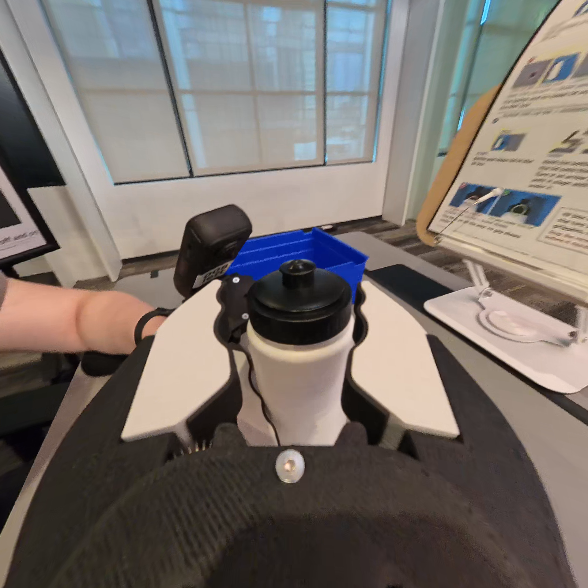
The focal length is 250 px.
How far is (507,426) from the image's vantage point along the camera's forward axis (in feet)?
0.201

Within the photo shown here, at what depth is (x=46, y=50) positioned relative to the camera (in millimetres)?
1789

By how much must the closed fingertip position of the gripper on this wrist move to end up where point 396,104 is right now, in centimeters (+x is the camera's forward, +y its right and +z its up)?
(278.7, 122.3, 224.5)

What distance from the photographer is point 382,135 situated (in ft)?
10.005

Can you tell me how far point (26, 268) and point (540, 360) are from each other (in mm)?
3445

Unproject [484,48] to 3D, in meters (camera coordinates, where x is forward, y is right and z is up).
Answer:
(3.127, 2.417, 3.108)

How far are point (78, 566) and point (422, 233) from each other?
1.624ft

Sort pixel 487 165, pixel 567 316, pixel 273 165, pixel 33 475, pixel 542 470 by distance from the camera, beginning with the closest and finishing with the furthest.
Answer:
1. pixel 542 470
2. pixel 33 475
3. pixel 487 165
4. pixel 567 316
5. pixel 273 165

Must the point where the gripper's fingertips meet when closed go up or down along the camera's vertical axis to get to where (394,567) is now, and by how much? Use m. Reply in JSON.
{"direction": "down", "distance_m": 0.049}

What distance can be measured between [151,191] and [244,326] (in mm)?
2775

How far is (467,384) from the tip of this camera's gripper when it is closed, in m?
0.096

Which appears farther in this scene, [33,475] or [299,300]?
[33,475]

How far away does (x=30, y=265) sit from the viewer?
2278 millimetres

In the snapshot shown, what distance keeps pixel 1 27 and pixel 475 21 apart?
14.777 ft

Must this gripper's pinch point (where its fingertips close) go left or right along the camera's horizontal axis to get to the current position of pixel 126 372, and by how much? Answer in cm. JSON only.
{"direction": "left", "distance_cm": 5.0}

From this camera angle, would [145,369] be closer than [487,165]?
Yes

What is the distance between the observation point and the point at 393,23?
254.3cm

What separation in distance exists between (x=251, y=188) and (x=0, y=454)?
262.6 centimetres

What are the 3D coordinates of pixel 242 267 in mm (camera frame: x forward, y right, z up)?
(565, -118, 61)

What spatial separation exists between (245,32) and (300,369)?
10.449ft

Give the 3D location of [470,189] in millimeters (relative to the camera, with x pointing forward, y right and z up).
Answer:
(367, 263, 156)

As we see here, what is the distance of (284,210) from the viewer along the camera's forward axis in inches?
118.76

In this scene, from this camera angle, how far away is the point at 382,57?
2.718 meters

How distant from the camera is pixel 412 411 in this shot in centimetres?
6.4

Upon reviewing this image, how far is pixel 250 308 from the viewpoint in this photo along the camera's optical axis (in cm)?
14.3

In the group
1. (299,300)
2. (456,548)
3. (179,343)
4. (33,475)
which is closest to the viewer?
(456,548)
